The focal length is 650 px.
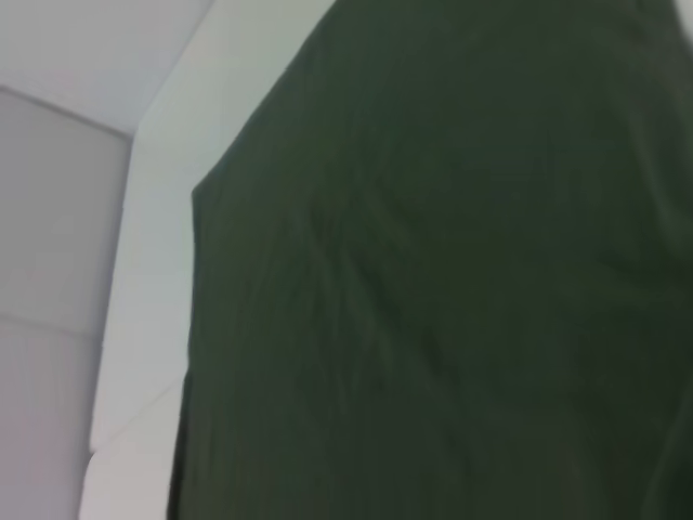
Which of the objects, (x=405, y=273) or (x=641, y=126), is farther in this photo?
(x=405, y=273)

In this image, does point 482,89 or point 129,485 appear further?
point 129,485

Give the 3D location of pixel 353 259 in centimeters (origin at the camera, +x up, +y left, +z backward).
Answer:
(0.2, 0.0, -43.5)

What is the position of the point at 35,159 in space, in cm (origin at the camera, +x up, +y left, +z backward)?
(16.0, 49.6, -103.5)

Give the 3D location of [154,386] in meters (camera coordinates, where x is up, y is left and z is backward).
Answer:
(-0.134, 0.214, -0.711)

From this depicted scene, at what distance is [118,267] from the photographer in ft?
3.299

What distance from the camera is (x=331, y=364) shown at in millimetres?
420

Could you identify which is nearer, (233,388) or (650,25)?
(650,25)

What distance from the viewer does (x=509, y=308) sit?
305mm

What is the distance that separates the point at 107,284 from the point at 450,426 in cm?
81.8

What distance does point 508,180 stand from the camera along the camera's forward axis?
13.02 inches

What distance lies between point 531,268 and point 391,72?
8.68 inches

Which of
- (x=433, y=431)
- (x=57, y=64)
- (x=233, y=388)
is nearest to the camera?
(x=433, y=431)

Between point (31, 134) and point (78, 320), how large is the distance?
319 millimetres

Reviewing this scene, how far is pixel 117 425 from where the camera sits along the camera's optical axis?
0.786 m

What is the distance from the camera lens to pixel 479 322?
1.045 feet

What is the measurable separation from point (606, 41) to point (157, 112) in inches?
34.82

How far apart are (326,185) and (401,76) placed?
0.327 feet

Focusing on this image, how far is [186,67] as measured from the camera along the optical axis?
97.7 centimetres

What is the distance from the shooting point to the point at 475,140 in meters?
0.362

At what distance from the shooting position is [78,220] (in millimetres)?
1034

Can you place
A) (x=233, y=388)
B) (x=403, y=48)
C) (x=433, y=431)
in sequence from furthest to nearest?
(x=233, y=388)
(x=403, y=48)
(x=433, y=431)

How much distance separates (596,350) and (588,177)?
78 millimetres
